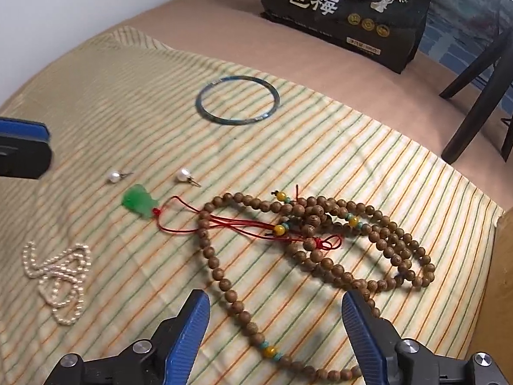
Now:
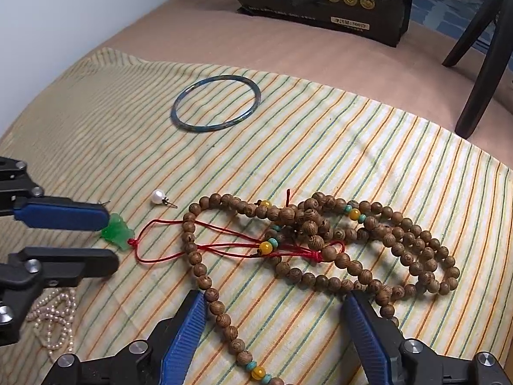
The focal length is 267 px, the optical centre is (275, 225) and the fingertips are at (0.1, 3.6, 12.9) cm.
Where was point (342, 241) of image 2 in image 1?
[339, 234]
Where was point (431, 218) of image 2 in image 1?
[413, 224]
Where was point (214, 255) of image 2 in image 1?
[232, 231]
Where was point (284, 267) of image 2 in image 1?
[293, 248]
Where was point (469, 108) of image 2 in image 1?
[457, 138]
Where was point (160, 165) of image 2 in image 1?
[184, 147]
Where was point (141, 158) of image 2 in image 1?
[166, 139]
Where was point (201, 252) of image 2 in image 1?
[215, 233]
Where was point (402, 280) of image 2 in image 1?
[385, 271]
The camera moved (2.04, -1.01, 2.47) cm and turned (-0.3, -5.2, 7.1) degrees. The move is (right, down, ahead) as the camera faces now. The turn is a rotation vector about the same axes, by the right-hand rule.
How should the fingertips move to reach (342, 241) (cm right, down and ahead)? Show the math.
In image 1: (339, 234)
Lens distortion: small
Without the rotation = (339, 234) rotated by (0.3, 5.2, -7.1) degrees = (366, 223)
Parallax in x = 366 - 342 = 24 px
Pixels from centre = 366 - 275 = 91 px
Depth = (focal length * move right - pixels from centre * move ahead) / parallax = (267 * 2.04 - 91 * 2.47) / 24 = (544.68 - 224.77) / 24 = 319.91 / 24 = 13.3 cm
Right of the camera = (x - centre x) * depth / focal length = (342 - 275) * 13.3 / 267 = 3.3 cm
Down from the camera = (y - centre y) * depth / focal length = (241 - 225) * 13.3 / 267 = 0.8 cm
From the fingertips = (right, down, depth) - fingertips = (3.3, 0.8, 13.3) - (0.1, 3.6, 12.9) = (3.2, -2.8, 0.4) cm
Would closing now pinch that exact spot? no
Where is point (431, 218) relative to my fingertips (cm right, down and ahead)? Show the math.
In image 1: (413, 224)
Lens distortion: too large to triangulate
Depth: about 13.0 cm
Right of the camera: about 8.6 cm
Down from the camera: about -0.4 cm
From the fingertips = (right, down, depth) - fingertips = (8.6, -0.4, 13.0) - (0.1, 3.6, 12.9) = (8.5, -4.0, 0.1) cm
Would closing now pinch that exact spot? no
